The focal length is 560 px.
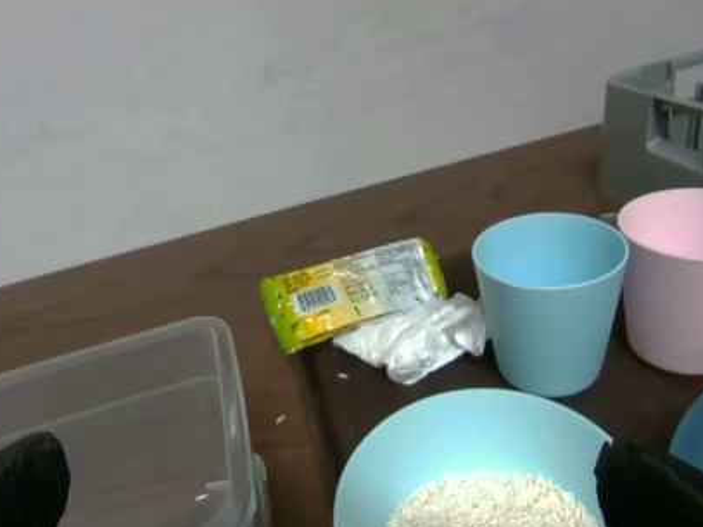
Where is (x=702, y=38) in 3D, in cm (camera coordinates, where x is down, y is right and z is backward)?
(-25.5, 39.7, -64.1)

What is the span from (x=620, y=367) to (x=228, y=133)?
1.364 feet

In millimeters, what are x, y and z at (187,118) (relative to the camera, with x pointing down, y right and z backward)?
(-143, -162, -549)

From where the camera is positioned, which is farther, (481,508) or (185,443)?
(185,443)

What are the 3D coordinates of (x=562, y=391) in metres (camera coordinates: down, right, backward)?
(0.070, 0.115, -0.307)

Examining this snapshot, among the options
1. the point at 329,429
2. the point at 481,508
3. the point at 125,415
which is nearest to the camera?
the point at 481,508

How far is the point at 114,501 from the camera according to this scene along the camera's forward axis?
0.30m

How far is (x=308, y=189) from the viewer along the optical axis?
0.61 m

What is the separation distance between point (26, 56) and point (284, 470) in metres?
0.43

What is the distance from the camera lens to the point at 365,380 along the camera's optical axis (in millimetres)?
354

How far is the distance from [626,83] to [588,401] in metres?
0.31

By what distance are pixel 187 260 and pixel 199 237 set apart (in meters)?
0.05

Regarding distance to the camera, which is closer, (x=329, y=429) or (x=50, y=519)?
(x=50, y=519)

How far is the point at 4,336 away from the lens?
493 millimetres

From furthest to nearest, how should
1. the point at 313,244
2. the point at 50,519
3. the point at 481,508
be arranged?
the point at 313,244, the point at 481,508, the point at 50,519

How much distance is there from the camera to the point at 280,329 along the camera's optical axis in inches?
14.63

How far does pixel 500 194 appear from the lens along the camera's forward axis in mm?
554

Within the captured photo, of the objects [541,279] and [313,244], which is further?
[313,244]

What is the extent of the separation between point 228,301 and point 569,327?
0.29 m

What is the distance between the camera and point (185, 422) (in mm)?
291

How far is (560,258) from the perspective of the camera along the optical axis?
320 mm

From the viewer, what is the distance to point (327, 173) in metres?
0.61

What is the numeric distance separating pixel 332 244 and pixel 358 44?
0.666ft
